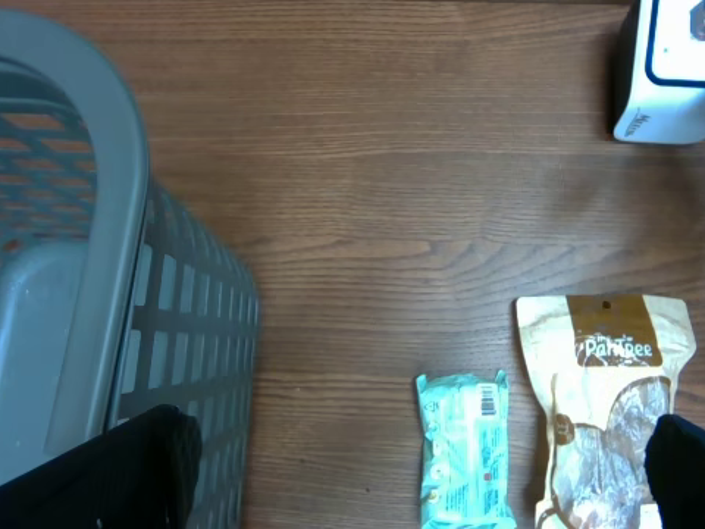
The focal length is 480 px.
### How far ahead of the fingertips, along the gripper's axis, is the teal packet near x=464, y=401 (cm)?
Roughly 23 cm.

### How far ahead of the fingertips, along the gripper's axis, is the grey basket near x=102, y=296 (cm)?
Roughly 6 cm.

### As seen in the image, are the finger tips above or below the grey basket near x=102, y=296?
The finger tips appear below the grey basket near x=102, y=296 in the image.

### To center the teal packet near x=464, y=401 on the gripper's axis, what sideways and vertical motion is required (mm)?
Shift 38 mm to the right and 201 mm down.

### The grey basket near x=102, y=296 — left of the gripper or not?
Yes.

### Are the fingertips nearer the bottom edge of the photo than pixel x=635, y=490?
No.

